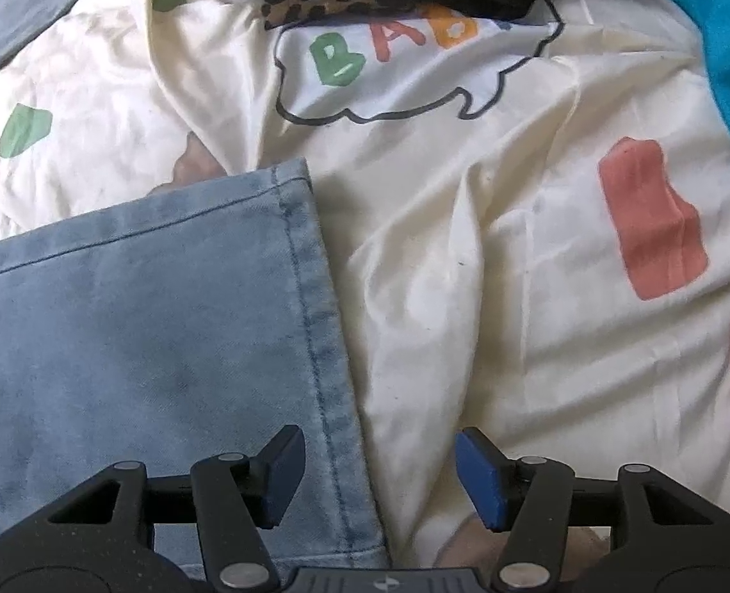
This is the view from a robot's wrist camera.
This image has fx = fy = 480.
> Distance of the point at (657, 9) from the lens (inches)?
8.6 in
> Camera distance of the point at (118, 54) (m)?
0.258 m
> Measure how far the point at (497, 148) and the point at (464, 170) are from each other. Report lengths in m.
0.018 m
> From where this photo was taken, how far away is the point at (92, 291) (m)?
0.214 m
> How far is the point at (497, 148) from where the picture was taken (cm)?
19.2 cm
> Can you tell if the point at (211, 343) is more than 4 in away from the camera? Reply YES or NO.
YES
